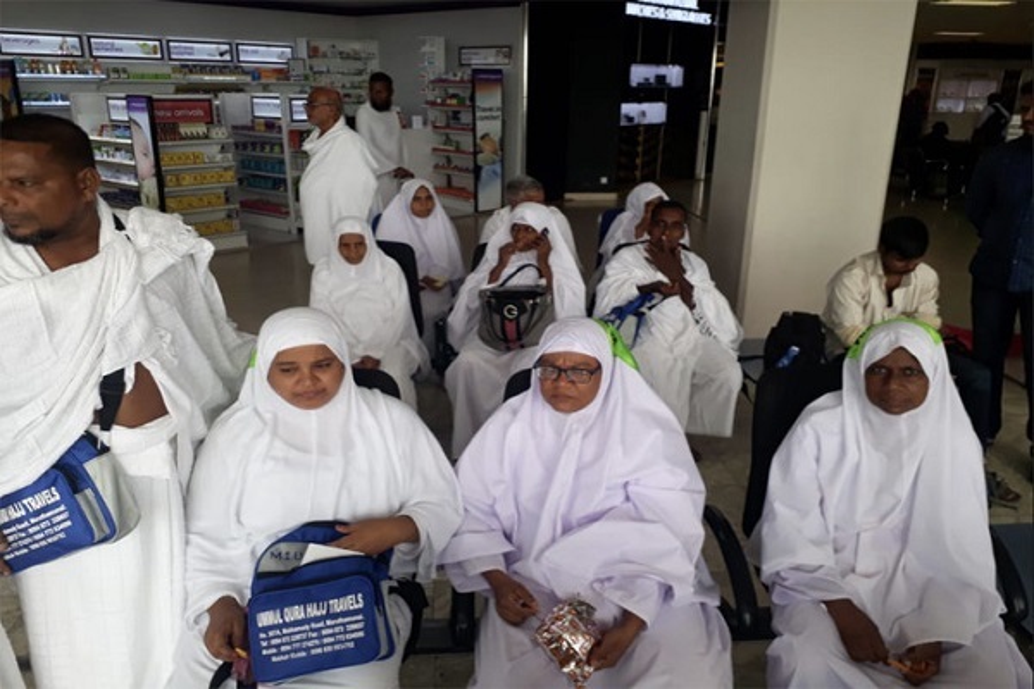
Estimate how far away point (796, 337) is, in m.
2.99
